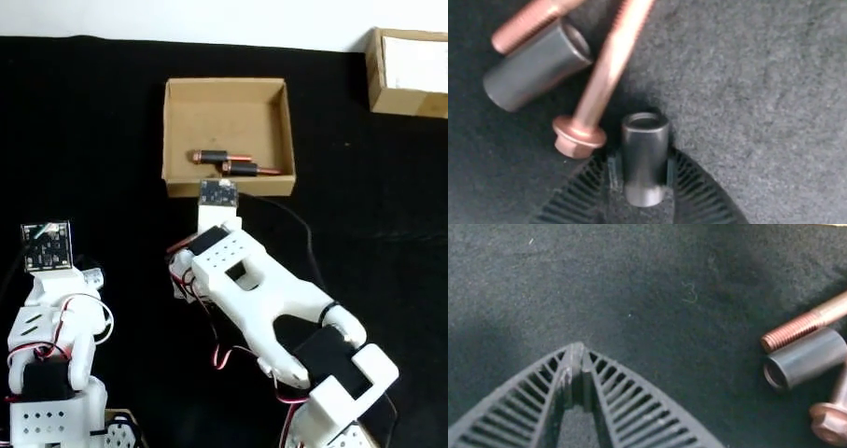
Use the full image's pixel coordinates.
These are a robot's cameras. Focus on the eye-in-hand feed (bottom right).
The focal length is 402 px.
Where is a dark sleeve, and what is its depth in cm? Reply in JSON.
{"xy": [805, 359], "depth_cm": 16.9}
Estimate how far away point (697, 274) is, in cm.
19.7
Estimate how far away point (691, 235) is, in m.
0.207
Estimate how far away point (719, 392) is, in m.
0.173
